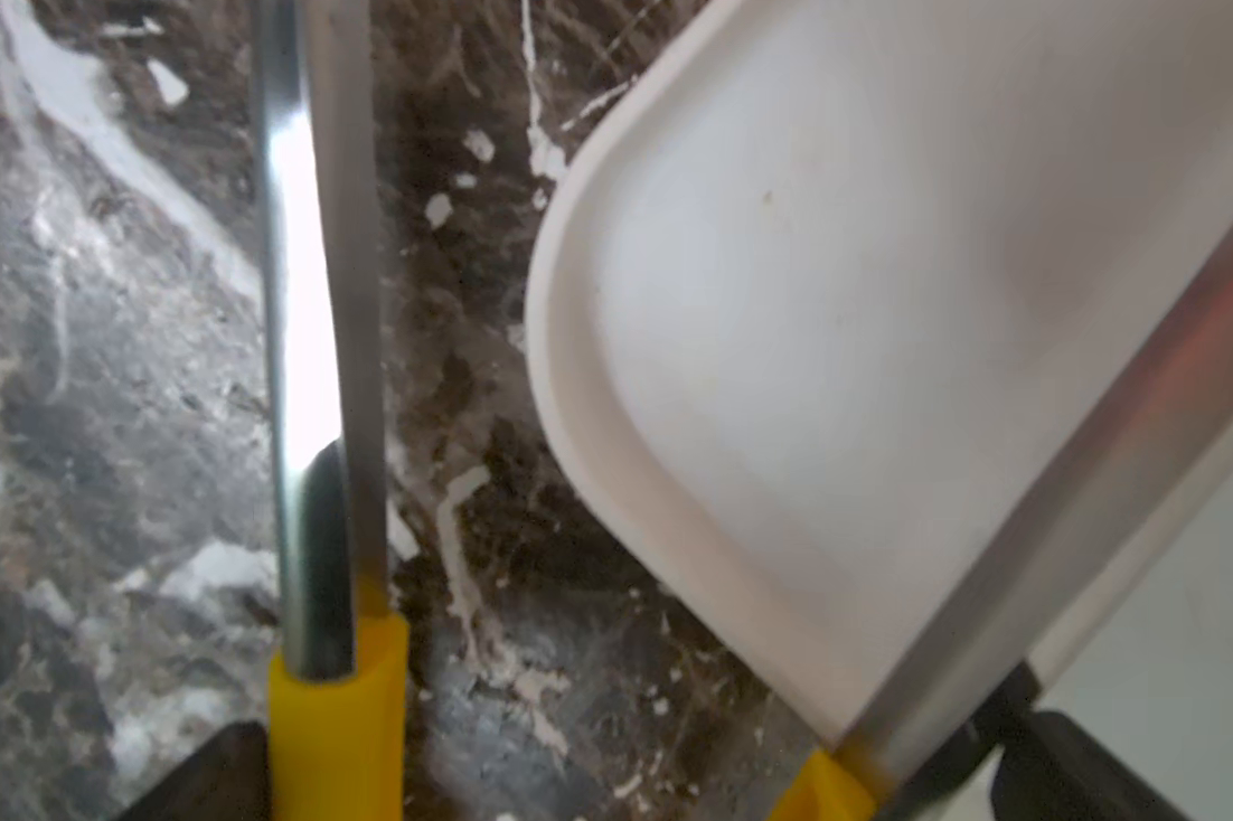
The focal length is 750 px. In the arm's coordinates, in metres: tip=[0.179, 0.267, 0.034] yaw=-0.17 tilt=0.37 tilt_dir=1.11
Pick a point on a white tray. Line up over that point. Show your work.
White tray: at (911, 185)
Going straight down, the gripper lands at: (630, 649)
Error right in the image ≈ 0.041 m
Error up in the image ≈ 0.068 m
Image right, in the arm's axes = (cos(yaw), sin(yaw)) = (cos(-0.17), sin(-0.17)) = (0.986, -0.169)
Image up, in the arm's axes = (-sin(yaw), cos(yaw)) = (0.169, 0.986)
Move = error right · image right + error up · image up = 0.041 · (0.986, -0.169) + 0.068 · (0.169, 0.986) = (0.052, 0.060) m
Target = tip + move = (0.179, 0.267) + (0.052, 0.060) = (0.231, 0.327) m
Length of the move = √(0.052² + 0.060²) = 0.079 m
Lined up before the move (within 0.02 m)? 0.079 ≥ 0.02, so no
